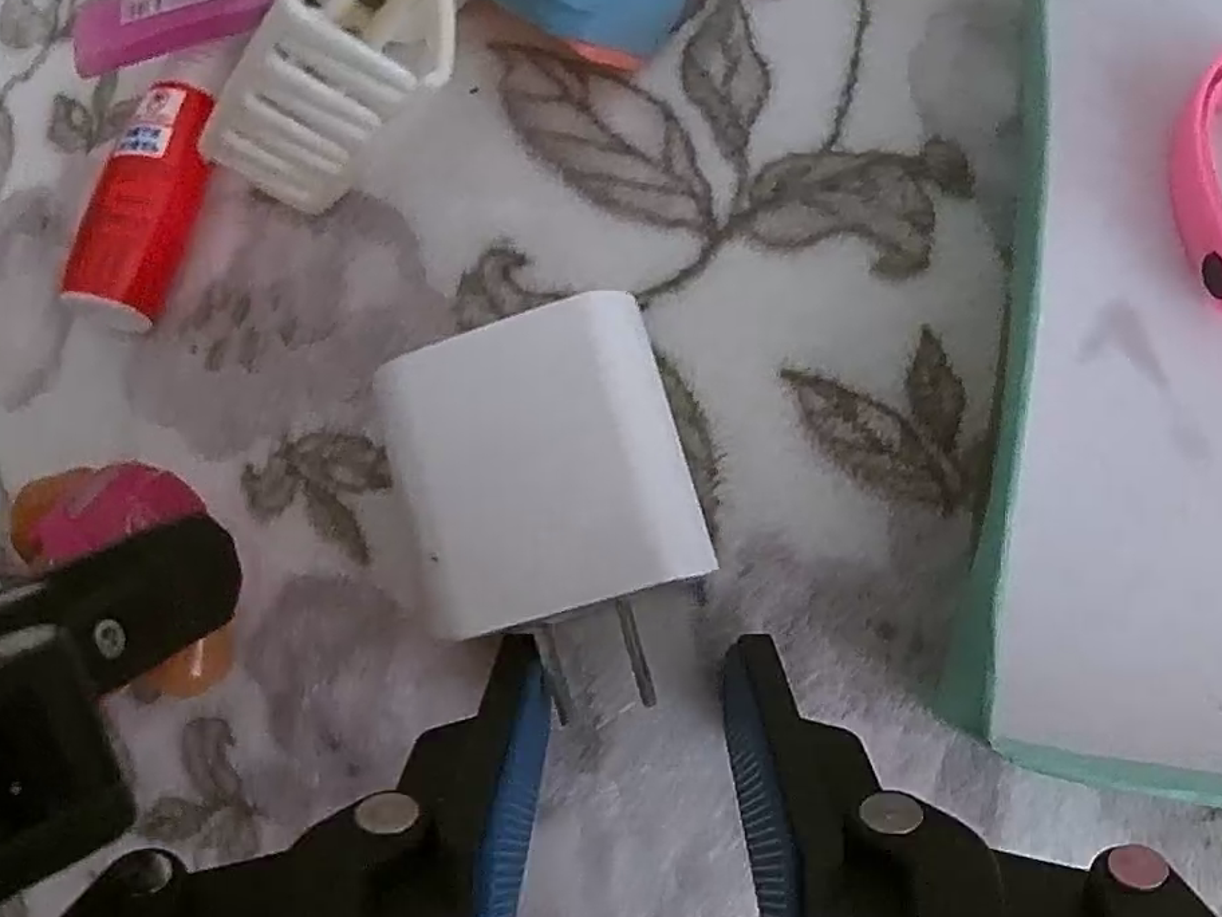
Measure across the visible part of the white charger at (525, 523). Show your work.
Real size ≈ 3.9 cm
Edge pixels: (418, 553), (692, 477)
Size in the image = sqrt((692 - 418)^2 + (553 - 477)^2) = 284 px
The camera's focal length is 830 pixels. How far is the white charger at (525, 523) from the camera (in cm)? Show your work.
Distance from the camera = focal length * real size / size in the image = 830 * 3.9 / 284 = 11.4 cm
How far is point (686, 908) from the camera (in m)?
0.118
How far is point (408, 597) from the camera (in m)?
0.135
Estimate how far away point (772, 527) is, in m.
0.129
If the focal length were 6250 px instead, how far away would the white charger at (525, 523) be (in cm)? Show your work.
Distance from the camera = focal length * real size / size in the image = 6250 * 3.9 / 284 = 85.8 cm
